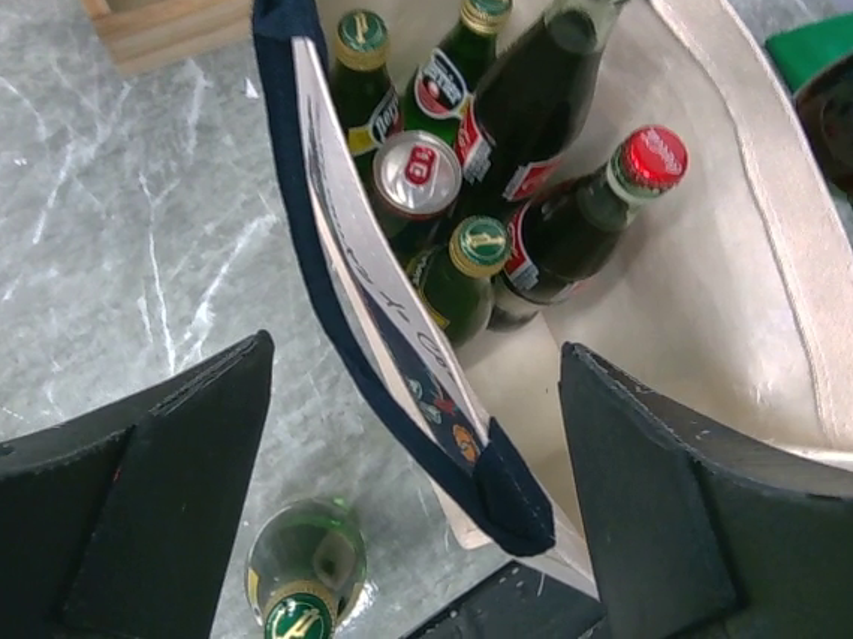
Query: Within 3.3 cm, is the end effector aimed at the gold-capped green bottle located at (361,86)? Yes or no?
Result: no
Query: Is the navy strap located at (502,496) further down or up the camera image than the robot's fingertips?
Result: The navy strap located at (502,496) is further down in the camera image.
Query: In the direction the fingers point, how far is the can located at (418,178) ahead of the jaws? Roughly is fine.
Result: 18 cm ahead.
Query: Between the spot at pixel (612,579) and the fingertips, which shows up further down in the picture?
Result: In the picture, the spot at pixel (612,579) appears further down.
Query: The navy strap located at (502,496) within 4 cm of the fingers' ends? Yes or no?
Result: no
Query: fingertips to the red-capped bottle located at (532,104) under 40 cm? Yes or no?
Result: yes
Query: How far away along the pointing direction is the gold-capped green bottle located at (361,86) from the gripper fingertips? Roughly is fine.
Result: Around 21 cm to go.
